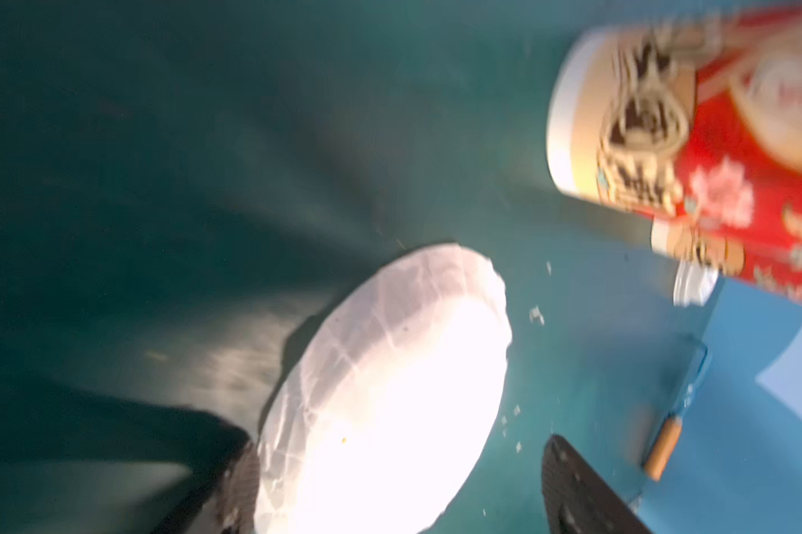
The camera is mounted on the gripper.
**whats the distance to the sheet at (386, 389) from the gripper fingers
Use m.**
0.018

